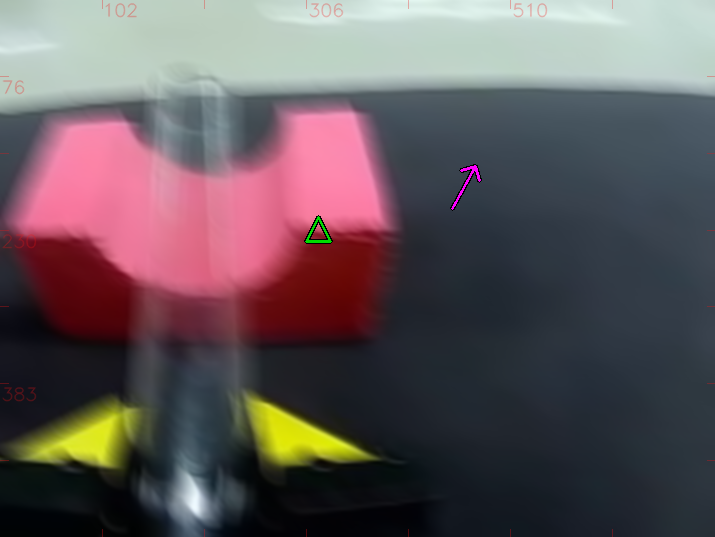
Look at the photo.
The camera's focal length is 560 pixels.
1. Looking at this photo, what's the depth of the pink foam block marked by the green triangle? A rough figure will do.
11 centimeters.
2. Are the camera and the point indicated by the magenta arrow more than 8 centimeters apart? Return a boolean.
True
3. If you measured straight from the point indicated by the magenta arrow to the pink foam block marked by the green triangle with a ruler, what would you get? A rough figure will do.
9 centimeters.
